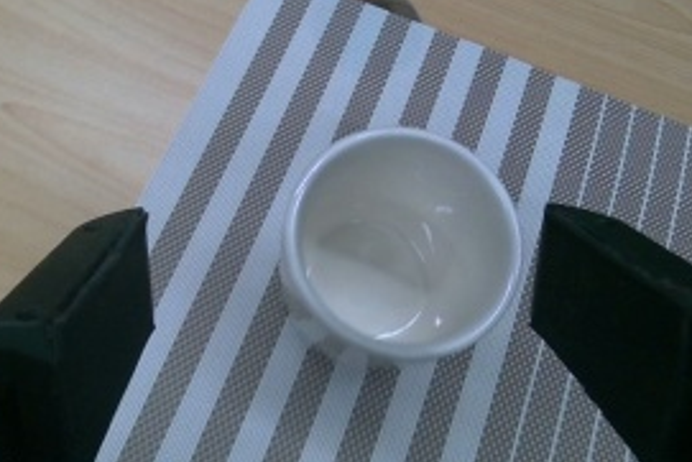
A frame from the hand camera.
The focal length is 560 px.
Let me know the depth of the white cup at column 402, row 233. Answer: 20.1 cm.
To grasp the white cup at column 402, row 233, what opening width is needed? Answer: 6.2 cm.
